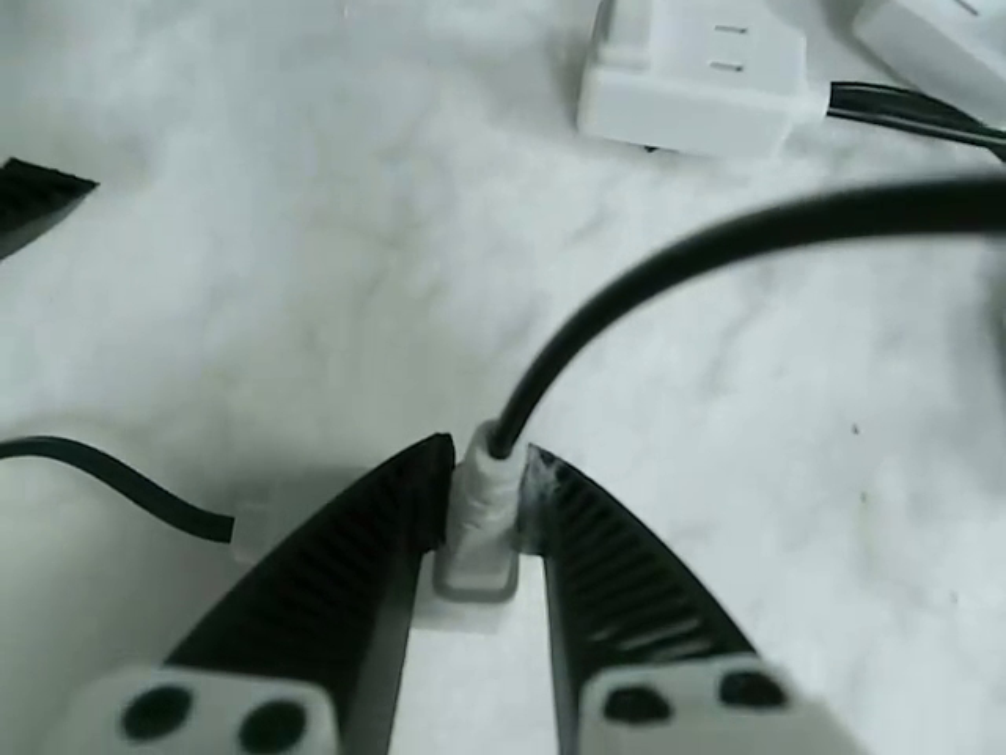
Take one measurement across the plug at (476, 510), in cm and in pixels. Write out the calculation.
True size ≈ 1.3 cm
Opposite edges: (446, 508), (517, 514)
Apparent size = √((517 - 446)² + (514 - 508)²) = 71 px
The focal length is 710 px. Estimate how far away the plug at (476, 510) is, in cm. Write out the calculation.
Depth = focal length · true size / apparent size = 710 · 1.3 / 71 = 13.0 cm
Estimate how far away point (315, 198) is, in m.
0.20
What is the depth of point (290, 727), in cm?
7.2
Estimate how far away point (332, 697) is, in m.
0.08
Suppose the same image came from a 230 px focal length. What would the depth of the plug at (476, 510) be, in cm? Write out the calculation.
Depth = focal length · true size / apparent size = 230 · 1.3 / 71 = 4.2 cm
